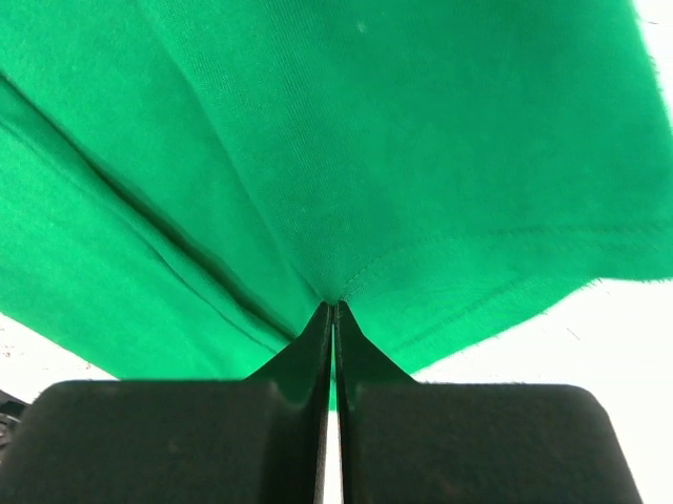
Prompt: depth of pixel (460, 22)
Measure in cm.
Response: 10.3 cm.

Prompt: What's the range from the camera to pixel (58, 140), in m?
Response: 0.134 m.

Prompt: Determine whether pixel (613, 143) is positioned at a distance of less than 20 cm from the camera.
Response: Yes.

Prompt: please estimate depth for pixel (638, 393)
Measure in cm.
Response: 19.0 cm.

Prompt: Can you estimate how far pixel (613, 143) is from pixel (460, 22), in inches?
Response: 2.2 in.

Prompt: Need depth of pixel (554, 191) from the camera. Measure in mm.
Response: 129 mm.

